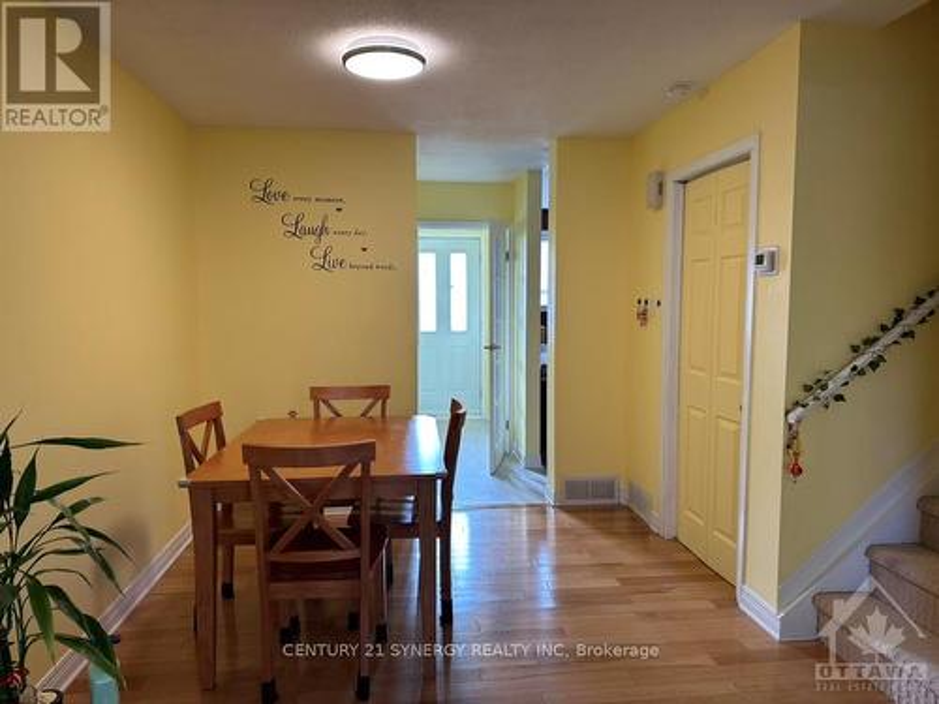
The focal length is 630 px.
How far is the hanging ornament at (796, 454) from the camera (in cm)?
242.4
